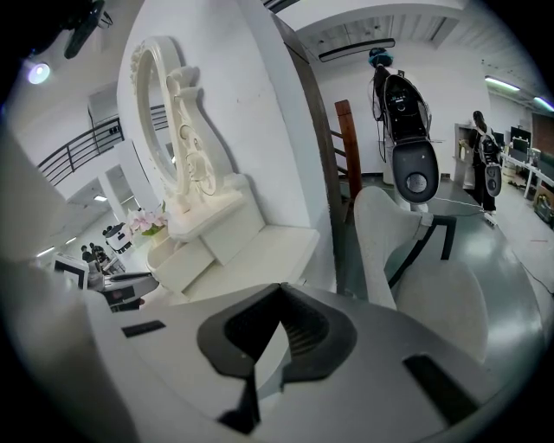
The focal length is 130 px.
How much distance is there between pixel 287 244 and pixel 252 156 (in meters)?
0.18

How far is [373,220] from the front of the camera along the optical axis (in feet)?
0.80

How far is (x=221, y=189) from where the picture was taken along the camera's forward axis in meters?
0.27

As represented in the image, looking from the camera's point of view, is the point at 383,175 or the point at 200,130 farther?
the point at 383,175

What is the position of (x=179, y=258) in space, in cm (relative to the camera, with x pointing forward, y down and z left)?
(17.5, 5.9, 16.1)

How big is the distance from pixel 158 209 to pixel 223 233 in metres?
0.35

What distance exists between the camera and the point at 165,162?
0.49m

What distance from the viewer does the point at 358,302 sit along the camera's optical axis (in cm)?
6.7

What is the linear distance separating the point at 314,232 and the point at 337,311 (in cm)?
18.1

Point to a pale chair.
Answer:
(424, 285)

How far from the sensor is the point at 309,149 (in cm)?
22.2

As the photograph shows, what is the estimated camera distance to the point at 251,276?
0.626 feet

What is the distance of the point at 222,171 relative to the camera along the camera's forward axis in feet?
0.81

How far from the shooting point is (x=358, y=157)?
1.30m

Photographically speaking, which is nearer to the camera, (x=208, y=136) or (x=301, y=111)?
(x=301, y=111)

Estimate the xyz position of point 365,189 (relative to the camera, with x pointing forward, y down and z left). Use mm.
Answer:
(266, -74, -193)

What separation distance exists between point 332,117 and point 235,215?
8.930ft

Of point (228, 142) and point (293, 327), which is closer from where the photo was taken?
point (293, 327)
